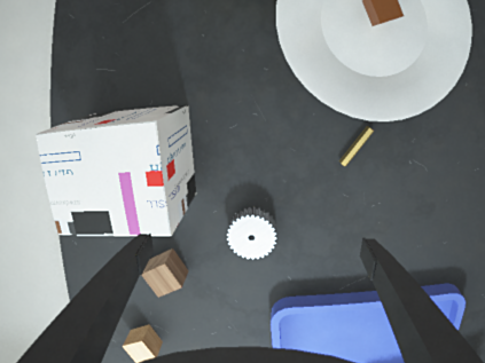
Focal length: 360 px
Operator: Along the approach axis only, how far from the fingertips to the block at x=142, y=344? Measure in centimetres. Tell me briefly.
Robot: About 10.8 cm.
Operator: The block at x=142, y=344: left or right of the hand? Tell me briefly.
Robot: Pretty sure it's left.
Operator: If I'm looking through this camera, how far away is the driver bit? Measure in centimetres. Tell me briefly.
Robot: It's about 27.7 cm away.
Operator: How far is the cube at x=165, y=273 from the end effector fingertips? Measure in centimetres. Tell me briefly.
Robot: About 16.2 cm from the cube at x=165, y=273.
Operator: Say how far the tool tip is from the plate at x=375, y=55. Measure in centimetres. Tell me briefly.
Robot: 18.0 cm, roughly.
Operator: Please estimate the fingertips' distance from the block at x=382, y=10. Measure in centimetres. Tell me briefly.
Robot: I'd put it at 18.3 cm.
Operator: How far to go forward till I'm level with the gear? Measure in centimetres. Tell me briefly.
Robot: 11.4 cm or so.
Operator: Would the gripper still be short of the box at x=119, y=172 after advancing 3 cm in the direction it points? Return a boolean.
Robot: true
